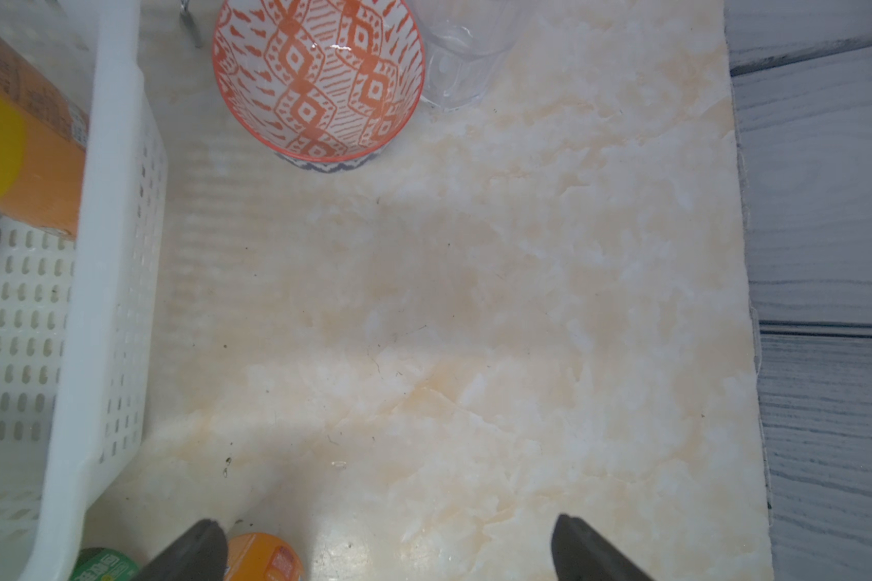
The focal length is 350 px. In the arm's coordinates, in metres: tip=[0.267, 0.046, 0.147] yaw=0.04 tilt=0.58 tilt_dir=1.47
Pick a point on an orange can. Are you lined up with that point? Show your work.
Orange can: pixel (265, 570)
Where the gripper would land: (374, 429)
Offset right in the picture: about -0.059 m
Offset up in the picture: about -0.062 m
Picture right, in the arm's axes = (cos(yaw), sin(yaw)) = (cos(0.04), sin(0.04)) = (0.999, 0.040)
Picture up, in the arm's axes = (-sin(yaw), cos(yaw)) = (-0.040, 0.999)
Move = offset right * picture right + offset up * picture up = -0.059 * (0.999, 0.040) + (-0.062) * (-0.040, 0.999) = (-0.056, -0.064) m
Target = tip + move = (0.267, 0.046) + (-0.056, -0.064) = (0.211, -0.018) m
Distance to move = sqrt((-0.056)^2 + (-0.064)^2) = 0.085 m
Lined up (within 0.02 m)? 0.085 >= 0.02, so no
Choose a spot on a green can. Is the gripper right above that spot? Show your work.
Green can: pixel (105, 570)
Where the gripper would land: (374, 429)
Offset right in the picture: about -0.149 m
Offset up in the picture: about -0.065 m
Picture right, in the arm's axes = (cos(yaw), sin(yaw)) = (cos(0.04), sin(0.04)) = (0.999, 0.040)
Picture up, in the arm's axes = (-sin(yaw), cos(yaw)) = (-0.040, 0.999)
Move = offset right * picture right + offset up * picture up = -0.149 * (0.999, 0.040) + (-0.065) * (-0.040, 0.999) = (-0.146, -0.071) m
Target = tip + move = (0.267, 0.046) + (-0.146, -0.071) = (0.121, -0.025) m
Distance to move = sqrt((-0.146)^2 + (-0.071)^2) = 0.162 m
Lined up (within 0.02 m)? 0.162 >= 0.02, so no
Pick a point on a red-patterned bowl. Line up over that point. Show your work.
Red-patterned bowl: pixel (317, 65)
Where the gripper would land: (374, 429)
Offset right in the picture: about -0.042 m
Offset up in the picture: about 0.226 m
Picture right, in the arm's axes = (cos(yaw), sin(yaw)) = (cos(0.04), sin(0.04)) = (0.999, 0.040)
Picture up, in the arm's axes = (-sin(yaw), cos(yaw)) = (-0.040, 0.999)
Move = offset right * picture right + offset up * picture up = -0.042 * (0.999, 0.040) + 0.226 * (-0.040, 0.999) = (-0.051, 0.224) m
Target = tip + move = (0.267, 0.046) + (-0.051, 0.224) = (0.216, 0.270) m
Distance to move = sqrt((-0.051)^2 + 0.224^2) = 0.230 m
Lined up already (within 0.02 m)? 0.230 >= 0.02, so no
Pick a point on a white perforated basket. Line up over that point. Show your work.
White perforated basket: pixel (25, 356)
Where the gripper would land: (374, 429)
Offset right in the picture: about -0.213 m
Offset up in the picture: about 0.045 m
Picture right, in the arm's axes = (cos(yaw), sin(yaw)) = (cos(0.04), sin(0.04)) = (0.999, 0.040)
Picture up, in the arm's axes = (-sin(yaw), cos(yaw)) = (-0.040, 0.999)
Move = offset right * picture right + offset up * picture up = -0.213 * (0.999, 0.040) + 0.045 * (-0.040, 0.999) = (-0.215, 0.036) m
Target = tip + move = (0.267, 0.046) + (-0.215, 0.036) = (0.052, 0.082) m
Distance to move = sqrt((-0.215)^2 + 0.036^2) = 0.218 m
Lined up already (within 0.02 m)? 0.218 >= 0.02, so no
